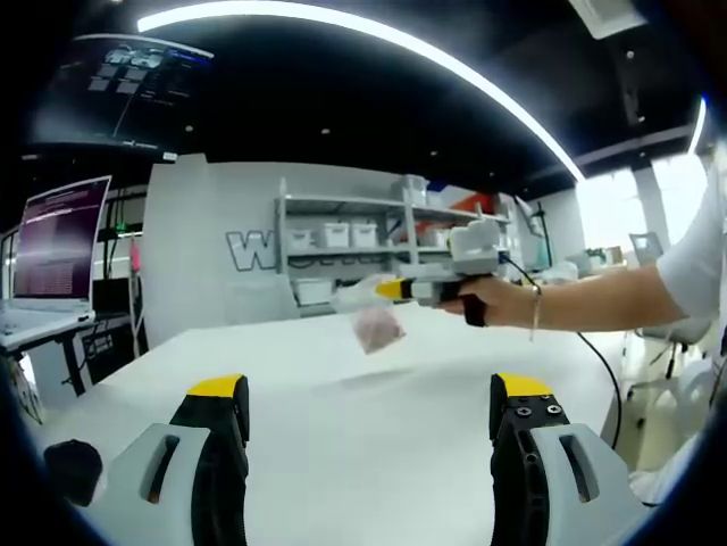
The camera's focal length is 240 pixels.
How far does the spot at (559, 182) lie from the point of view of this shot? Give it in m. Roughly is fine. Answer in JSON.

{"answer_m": 3.9}

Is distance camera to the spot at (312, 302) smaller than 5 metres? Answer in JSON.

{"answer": true}

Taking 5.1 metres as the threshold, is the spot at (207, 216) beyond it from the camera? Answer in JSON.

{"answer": false}

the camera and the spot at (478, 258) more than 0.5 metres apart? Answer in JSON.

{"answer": false}

